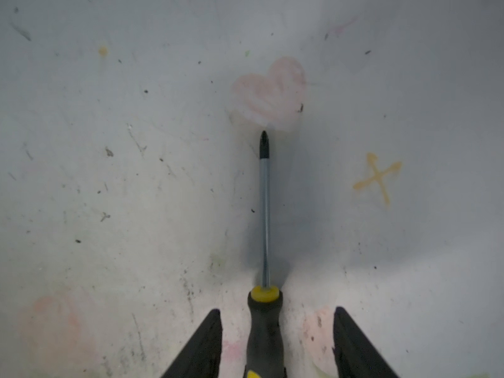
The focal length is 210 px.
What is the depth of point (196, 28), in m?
0.11
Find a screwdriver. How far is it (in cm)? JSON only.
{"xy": [264, 347], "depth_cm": 10.5}
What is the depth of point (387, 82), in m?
0.11
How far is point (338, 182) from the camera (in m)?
0.11
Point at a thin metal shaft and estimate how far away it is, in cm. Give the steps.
Pixel: (264, 151)
Edge pixels: (264, 131), (265, 287)
Apparent span = sqrt((265 - 264)^2 + (287 - 131)^2) = 156 px
True span: about 7.7 cm
Distance from the camera = focal length * true span / apparent span = 210 * 7.7 / 156 = 10.4 cm
